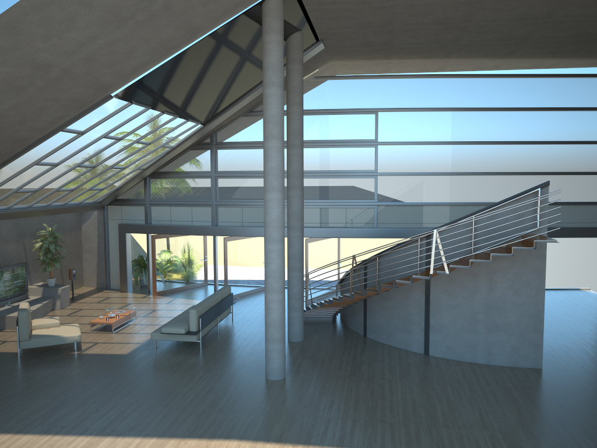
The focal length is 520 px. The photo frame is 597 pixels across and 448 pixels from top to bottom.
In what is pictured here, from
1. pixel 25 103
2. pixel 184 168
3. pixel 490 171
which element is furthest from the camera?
pixel 184 168

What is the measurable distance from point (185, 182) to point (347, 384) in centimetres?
937

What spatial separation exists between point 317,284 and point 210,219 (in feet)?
12.8

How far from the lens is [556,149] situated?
1517 cm

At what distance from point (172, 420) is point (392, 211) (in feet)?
30.8

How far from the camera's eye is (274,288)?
939cm

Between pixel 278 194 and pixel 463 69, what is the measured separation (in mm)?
9769

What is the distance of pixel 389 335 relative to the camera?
11501 millimetres

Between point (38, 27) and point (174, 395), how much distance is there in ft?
19.7

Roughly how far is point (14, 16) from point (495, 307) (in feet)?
30.3

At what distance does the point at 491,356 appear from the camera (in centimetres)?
1024

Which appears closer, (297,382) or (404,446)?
(404,446)

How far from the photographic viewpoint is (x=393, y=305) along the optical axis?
1136cm

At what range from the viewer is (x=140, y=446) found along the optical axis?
716 centimetres

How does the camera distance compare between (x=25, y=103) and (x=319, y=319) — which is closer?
(x=25, y=103)

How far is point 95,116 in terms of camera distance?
10085 mm

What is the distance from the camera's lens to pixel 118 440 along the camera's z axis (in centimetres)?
732

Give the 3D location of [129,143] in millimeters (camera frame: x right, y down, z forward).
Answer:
(-4145, -1976, 12654)

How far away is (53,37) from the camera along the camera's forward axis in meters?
6.95

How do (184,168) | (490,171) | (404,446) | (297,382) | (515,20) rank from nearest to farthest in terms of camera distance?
(404,446) < (297,382) < (515,20) < (490,171) < (184,168)

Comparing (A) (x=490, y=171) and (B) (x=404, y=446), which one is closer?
(B) (x=404, y=446)

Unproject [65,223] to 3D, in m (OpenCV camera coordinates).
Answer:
(-7.66, -0.03, 17.01)

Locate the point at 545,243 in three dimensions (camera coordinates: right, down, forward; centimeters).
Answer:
(470, 37, 985)
